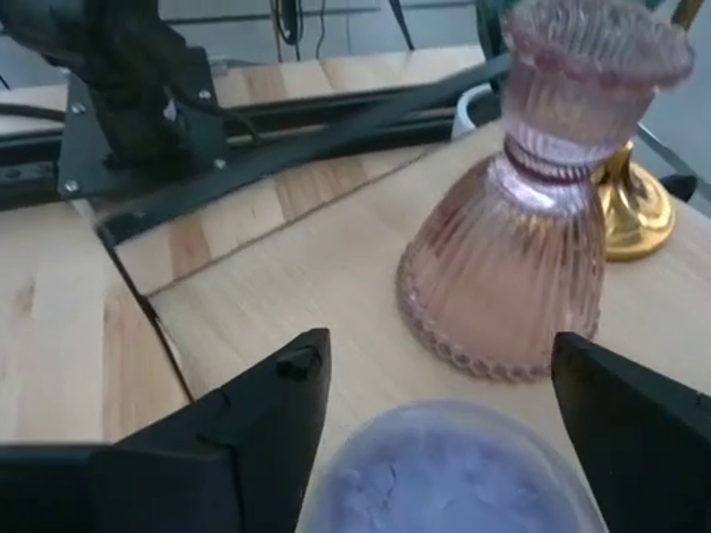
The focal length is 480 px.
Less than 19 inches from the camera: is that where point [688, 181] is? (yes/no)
yes
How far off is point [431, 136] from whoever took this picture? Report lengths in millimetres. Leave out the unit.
458
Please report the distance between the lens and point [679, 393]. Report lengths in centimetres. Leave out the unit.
7.1
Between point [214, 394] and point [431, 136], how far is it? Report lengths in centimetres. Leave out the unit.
41.9
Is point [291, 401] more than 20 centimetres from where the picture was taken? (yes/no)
no
